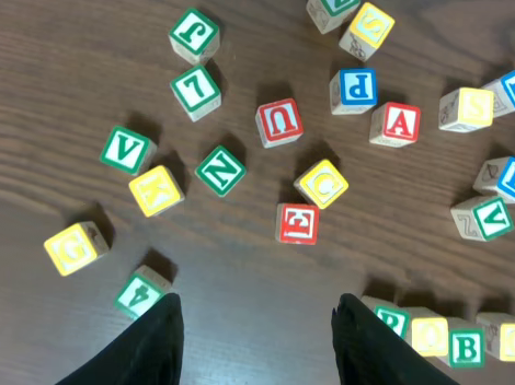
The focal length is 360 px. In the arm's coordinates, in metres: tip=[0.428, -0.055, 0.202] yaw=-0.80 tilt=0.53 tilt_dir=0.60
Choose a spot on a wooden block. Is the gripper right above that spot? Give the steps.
Wooden block: at (76, 246)
Spot straight below the gripper: (230, 244)
Gap right in the image ~ -0.115 m
Gap up in the image ~ 0.000 m
Image right, in the arm's axes = (cos(yaw), sin(yaw)) = (cos(-0.80), sin(-0.80)) = (0.697, -0.717)
Image up, in the arm's axes = (-sin(yaw), cos(yaw)) = (0.717, 0.697)
Move = gap right * image right + gap up * image up = -0.115 * (0.697, -0.717) + 0.000 * (0.717, 0.697) = (-0.080, 0.082) m
New position = tip + move = (0.428, -0.055) + (-0.080, 0.082) = (0.348, 0.027) m
Length of the move = sqrt((-0.080)**2 + 0.082**2) = 0.115 m
Lined up (within 0.02 m)? 0.115 >= 0.02, so no
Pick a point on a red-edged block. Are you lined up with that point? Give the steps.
Red-edged block: at (278, 120)
Spot straight below the gripper: (230, 244)
Gap right in the image ~ 0.036 m
Gap up in the image ~ 0.100 m
Image right, in the arm's axes = (cos(yaw), sin(yaw)) = (cos(-0.80), sin(-0.80)) = (0.697, -0.717)
Image up, in the arm's axes = (-sin(yaw), cos(yaw)) = (0.717, 0.697)
Move = gap right * image right + gap up * image up = 0.036 * (0.697, -0.717) + 0.100 * (0.717, 0.697) = (0.097, 0.044) m
New position = tip + move = (0.428, -0.055) + (0.097, 0.044) = (0.525, -0.011) m
Length of the move = sqrt(0.097**2 + 0.044**2) = 0.107 m
Lined up (within 0.02 m)? 0.107 >= 0.02, so no
